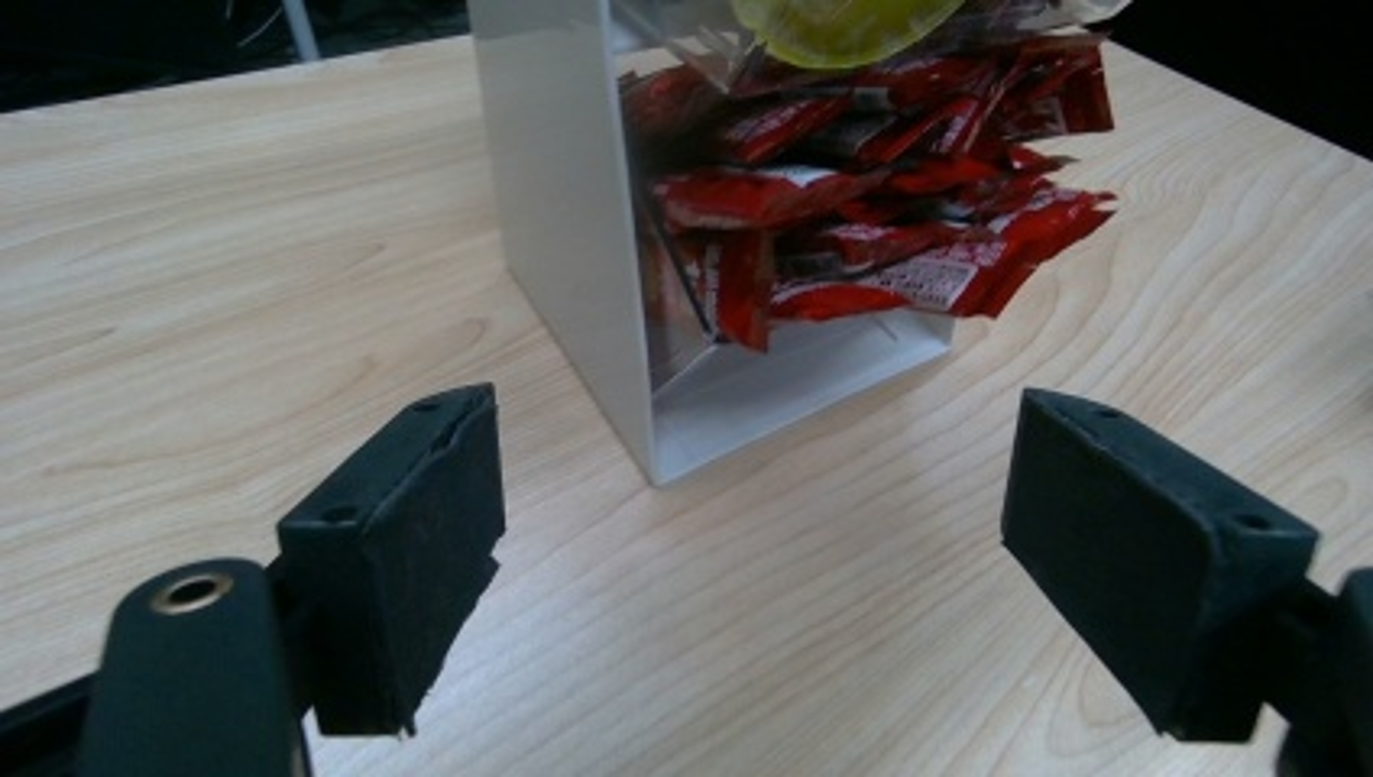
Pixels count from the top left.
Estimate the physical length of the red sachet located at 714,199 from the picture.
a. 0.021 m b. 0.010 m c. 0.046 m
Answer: c. 0.046 m
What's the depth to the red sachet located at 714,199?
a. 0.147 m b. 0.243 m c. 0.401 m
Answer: a. 0.147 m
